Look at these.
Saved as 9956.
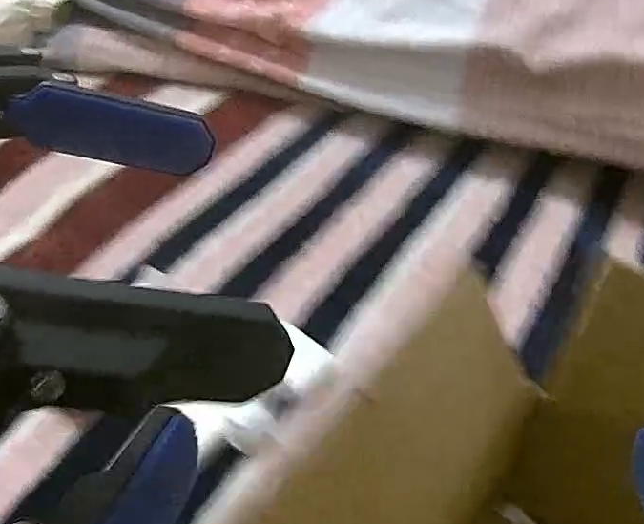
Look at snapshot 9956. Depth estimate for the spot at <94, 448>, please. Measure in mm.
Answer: 330 millimeters
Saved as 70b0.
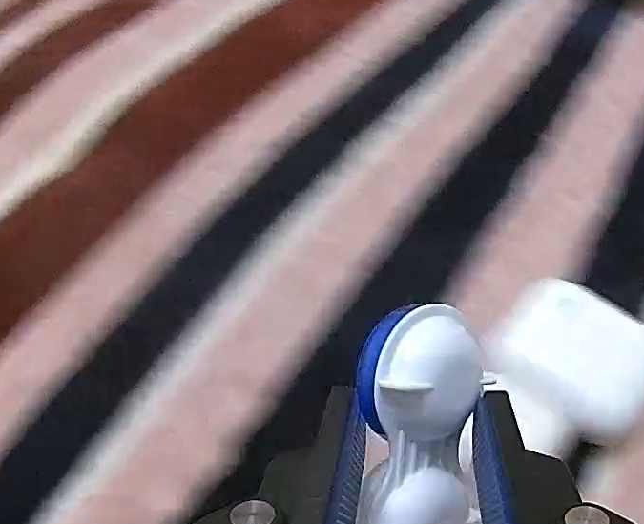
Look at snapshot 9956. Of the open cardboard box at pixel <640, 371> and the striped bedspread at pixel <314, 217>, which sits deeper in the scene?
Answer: the striped bedspread
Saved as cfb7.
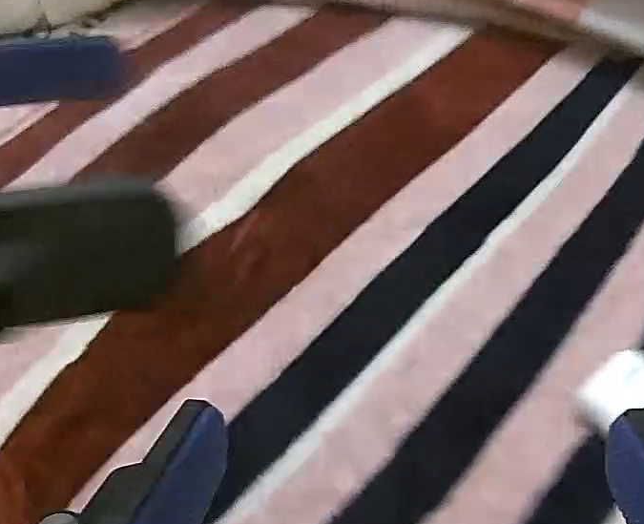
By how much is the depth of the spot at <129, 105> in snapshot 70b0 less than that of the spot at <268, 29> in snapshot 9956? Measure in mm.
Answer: 254 millimeters
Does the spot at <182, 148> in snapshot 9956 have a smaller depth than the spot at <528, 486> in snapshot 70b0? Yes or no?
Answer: no
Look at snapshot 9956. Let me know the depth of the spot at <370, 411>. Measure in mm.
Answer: 175 millimeters
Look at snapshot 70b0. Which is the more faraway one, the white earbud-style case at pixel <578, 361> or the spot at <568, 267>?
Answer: the spot at <568, 267>
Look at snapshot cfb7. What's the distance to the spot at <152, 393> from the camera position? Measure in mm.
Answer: 298 millimeters
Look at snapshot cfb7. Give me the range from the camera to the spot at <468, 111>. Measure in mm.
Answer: 401 millimeters
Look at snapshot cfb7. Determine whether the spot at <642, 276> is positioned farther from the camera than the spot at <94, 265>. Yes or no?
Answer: yes
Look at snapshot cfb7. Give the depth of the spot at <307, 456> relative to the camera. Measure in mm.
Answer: 263 millimeters
